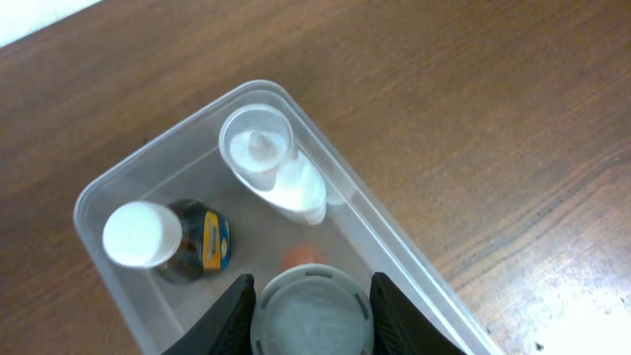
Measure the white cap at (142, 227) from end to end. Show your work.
Physical size ≈ 3.1 cm
Edges: (142, 201), (142, 267)
Size in the image = 267 - 201 = 66 px
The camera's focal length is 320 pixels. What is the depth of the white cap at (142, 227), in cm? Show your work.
Depth = focal length × physical size / size in the image = 320 × 3.1 / 66 = 15.0 cm
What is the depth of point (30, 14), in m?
0.30
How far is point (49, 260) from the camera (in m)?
0.26
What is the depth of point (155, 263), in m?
0.15
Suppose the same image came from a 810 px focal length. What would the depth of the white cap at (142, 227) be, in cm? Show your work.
Depth = focal length × physical size / size in the image = 810 × 3.1 / 66 = 38.0 cm
